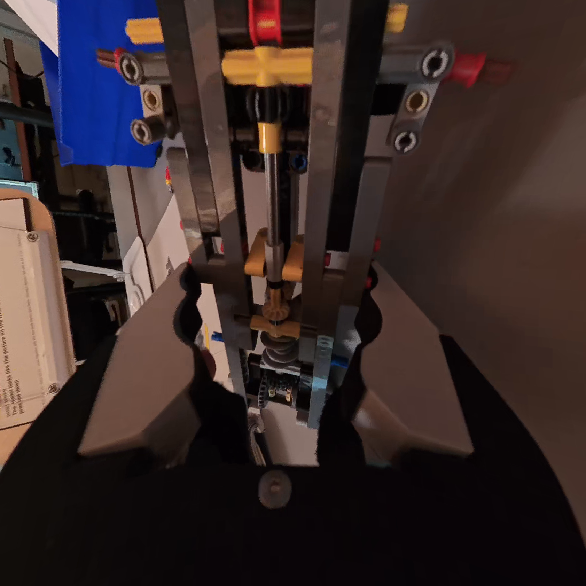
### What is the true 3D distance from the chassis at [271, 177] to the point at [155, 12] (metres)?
approximately 0.266 m

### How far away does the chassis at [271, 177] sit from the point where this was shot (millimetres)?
approximately 87 mm

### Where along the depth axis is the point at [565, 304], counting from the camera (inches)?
approximately 3.9 in

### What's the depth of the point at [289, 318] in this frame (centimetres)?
approximately 12.6 cm

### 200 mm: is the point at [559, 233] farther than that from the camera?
no

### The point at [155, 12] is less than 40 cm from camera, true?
yes

